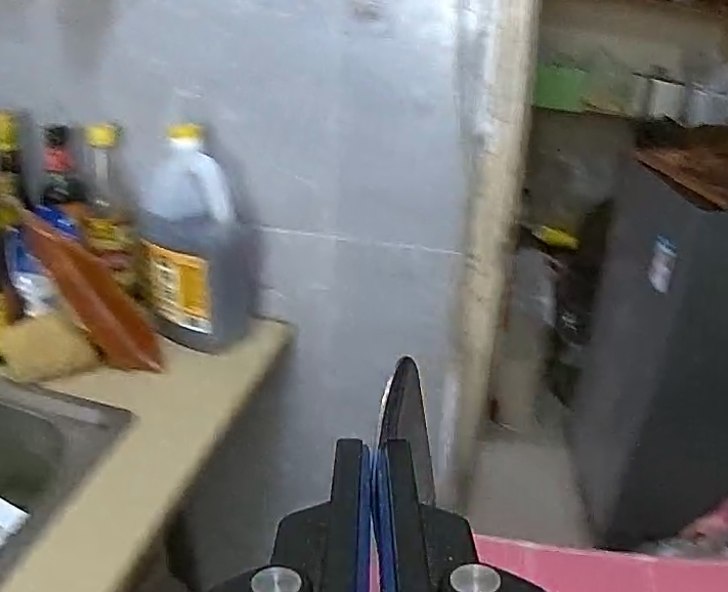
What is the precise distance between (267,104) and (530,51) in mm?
299

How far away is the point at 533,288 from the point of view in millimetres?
1636

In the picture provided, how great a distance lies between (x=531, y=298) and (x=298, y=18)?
116.5 cm

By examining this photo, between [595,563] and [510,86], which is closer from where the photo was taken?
[595,563]

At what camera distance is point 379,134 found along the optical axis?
0.673m

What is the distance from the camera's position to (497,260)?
71.9 centimetres

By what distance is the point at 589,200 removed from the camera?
1.831 m

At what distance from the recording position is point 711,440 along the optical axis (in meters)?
1.136

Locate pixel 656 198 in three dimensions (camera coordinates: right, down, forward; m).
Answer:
(0.586, -0.196, 1.160)

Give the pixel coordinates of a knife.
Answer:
(407, 403)

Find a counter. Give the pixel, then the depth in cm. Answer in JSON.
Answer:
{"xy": [134, 485], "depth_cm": 51.3}

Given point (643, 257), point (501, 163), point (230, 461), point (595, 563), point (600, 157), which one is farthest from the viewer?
point (600, 157)

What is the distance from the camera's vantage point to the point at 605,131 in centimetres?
181.1

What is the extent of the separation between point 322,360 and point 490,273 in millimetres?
242

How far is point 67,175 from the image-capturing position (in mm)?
726

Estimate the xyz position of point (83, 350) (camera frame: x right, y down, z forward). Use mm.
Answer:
(-311, 61, 652)

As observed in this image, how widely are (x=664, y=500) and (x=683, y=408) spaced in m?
0.250

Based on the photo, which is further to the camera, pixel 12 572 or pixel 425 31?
pixel 425 31

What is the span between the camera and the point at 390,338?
77.4cm
